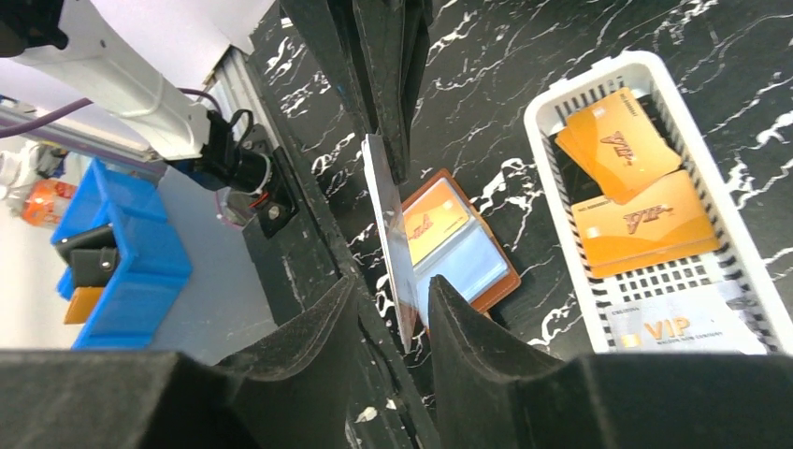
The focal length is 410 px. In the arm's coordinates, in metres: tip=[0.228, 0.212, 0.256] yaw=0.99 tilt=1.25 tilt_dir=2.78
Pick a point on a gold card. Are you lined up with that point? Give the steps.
Gold card: at (436, 215)
Spot straight below the gripper: (550, 322)
Error right in the image ≈ -0.097 m
Error up in the image ≈ 0.112 m
Image right, in the arm's axes = (cos(yaw), sin(yaw)) = (cos(0.99), sin(0.99)) = (0.549, 0.836)
Image up, in the arm's axes = (-sin(yaw), cos(yaw)) = (-0.836, 0.549)
Move = error right × image right + error up × image up = -0.097 × (0.549, 0.836) + 0.112 × (-0.836, 0.549) = (-0.147, -0.020) m
Goal = tip + move = (0.228, 0.212) + (-0.147, -0.020) = (0.081, 0.192) m
Length of the move = √((-0.147)² + (-0.020)²) = 0.148 m
Lined up (within 0.02 m)? 0.148 ≥ 0.02, so no
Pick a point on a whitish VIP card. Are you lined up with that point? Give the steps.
Whitish VIP card: at (681, 322)
Spot straight below the gripper: (550, 322)
Error right in the image ≈ 0.093 m
Error up in the image ≈ -0.006 m
Image right, in the arm's axes = (cos(yaw), sin(yaw)) = (cos(0.99), sin(0.99)) = (0.549, 0.836)
Image up, in the arm's axes = (-sin(yaw), cos(yaw)) = (-0.836, 0.549)
Move = error right × image right + error up × image up = 0.093 × (0.549, 0.836) + (-0.006) × (-0.836, 0.549) = (0.056, 0.074) m
Goal = tip + move = (0.228, 0.212) + (0.056, 0.074) = (0.284, 0.286) m
Length of the move = √(0.056² + 0.074²) = 0.093 m
Lined up (within 0.02 m)? 0.093 ≥ 0.02, so no
